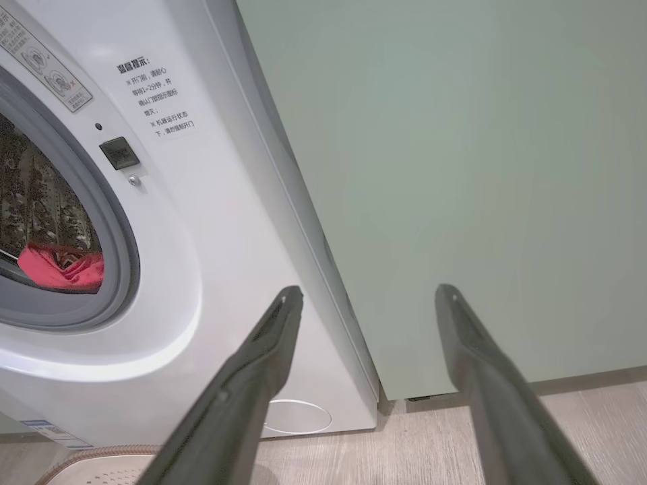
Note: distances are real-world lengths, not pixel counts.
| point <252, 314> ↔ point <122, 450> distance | 321mm. |
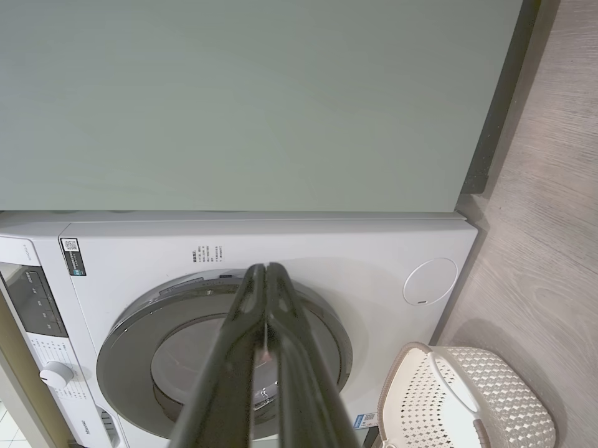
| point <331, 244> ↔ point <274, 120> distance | 227mm. |
